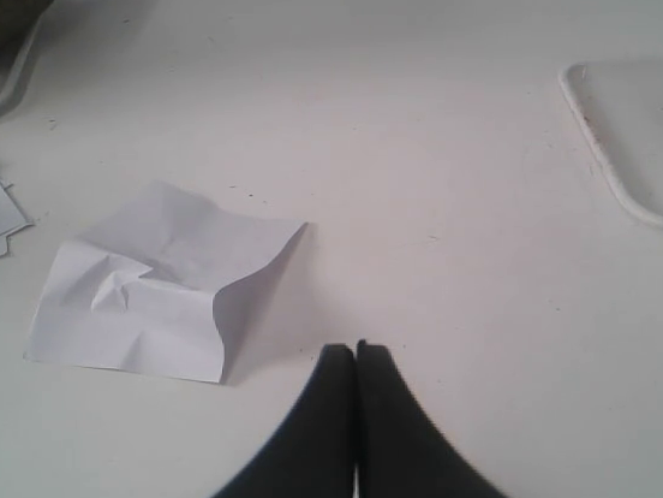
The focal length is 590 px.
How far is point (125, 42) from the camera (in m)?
0.558
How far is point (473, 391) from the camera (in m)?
0.268
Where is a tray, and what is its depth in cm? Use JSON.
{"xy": [650, 148], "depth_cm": 39.2}
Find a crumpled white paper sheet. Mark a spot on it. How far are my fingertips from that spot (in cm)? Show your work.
Where the fingertips would meet: at (356, 387), depth ≈ 12.0 cm
Crumpled white paper sheet: at (157, 282), depth ≈ 29.3 cm
Ahead = object depth − fingertip depth = 29.3 − 12.0 = 17.3 cm
Right of the fingertips ≈ -9.6 cm
Down from the fingertips ≈ -0.6 cm
Straight-line distance = √(ahead² + right² + down²) = √(17.3² + (-9.6)² + (-0.6)²) = 19.8 cm
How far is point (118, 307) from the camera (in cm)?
30.3
